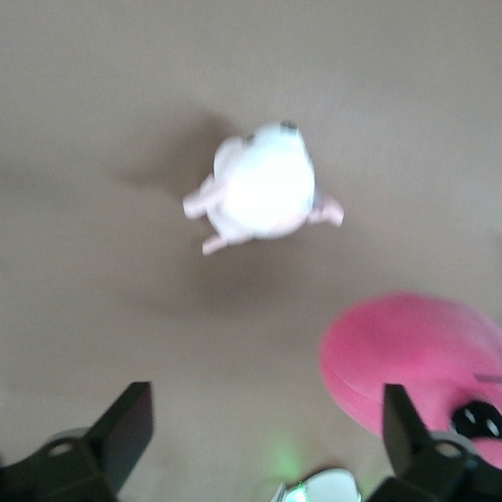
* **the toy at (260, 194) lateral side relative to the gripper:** left
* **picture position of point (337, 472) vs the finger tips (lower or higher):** lower
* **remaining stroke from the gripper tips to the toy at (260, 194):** 0.221 m
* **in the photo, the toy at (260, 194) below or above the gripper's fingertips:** above
